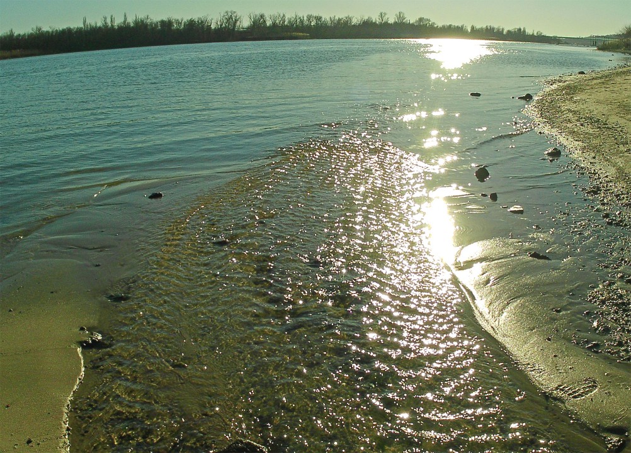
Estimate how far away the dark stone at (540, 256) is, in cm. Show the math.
Edge pixels: (528, 253), (550, 259)
True size ~ 30.1 cm
Size in the image = sqrt((550 - 528)**2 + (259 - 253)**2) = 23 px
Focal length ~ 450 px
Depth = focal length * true size / size in the image = 450 * 30.1 / 23 = 588.9 cm
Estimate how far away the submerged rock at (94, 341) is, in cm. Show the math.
Edge pixels: (79, 343), (109, 342)
True size ~ 30.8 cm
Size in the image = sqrt((109 - 79)**2 + (343 - 342)**2) = 30 px
Depth = focal length * true size / size in the image = 450 * 30.8 / 30 = 462.0 cm
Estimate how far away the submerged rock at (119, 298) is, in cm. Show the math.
Edge pixels: (106, 298), (130, 298)
True size ~ 27.6 cm
Size in the image = 130 - 106 = 24 px
Depth = focal length * true size / size in the image = 450 * 27.6 / 24 = 517.5 cm
